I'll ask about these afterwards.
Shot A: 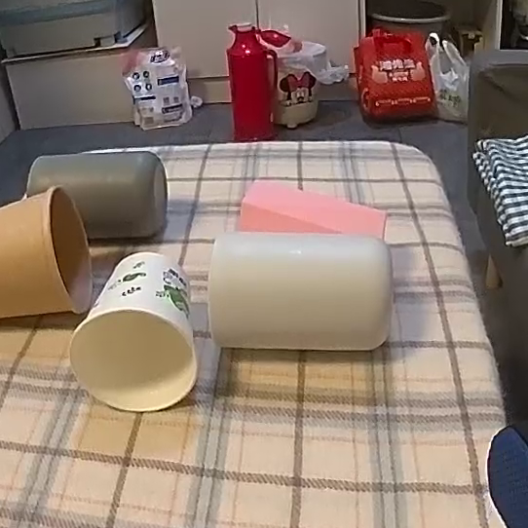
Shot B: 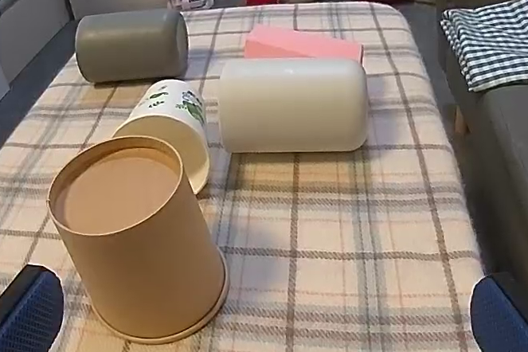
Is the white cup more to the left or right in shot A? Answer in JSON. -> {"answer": "left"}
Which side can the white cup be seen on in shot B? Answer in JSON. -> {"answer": "left"}
